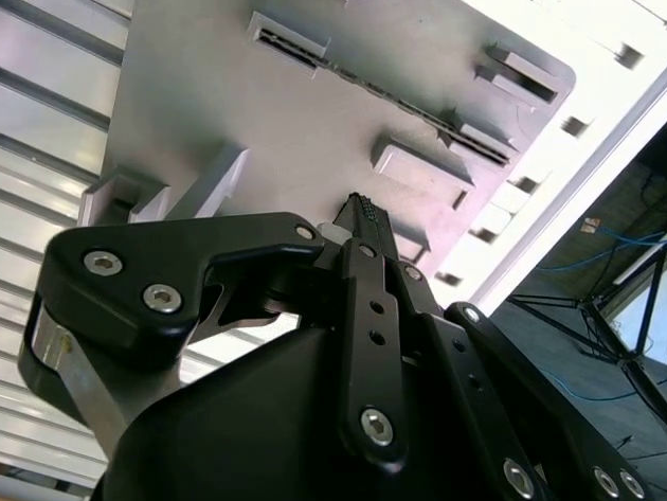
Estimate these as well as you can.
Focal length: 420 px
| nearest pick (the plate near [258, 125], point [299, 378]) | Point [299, 378]. |
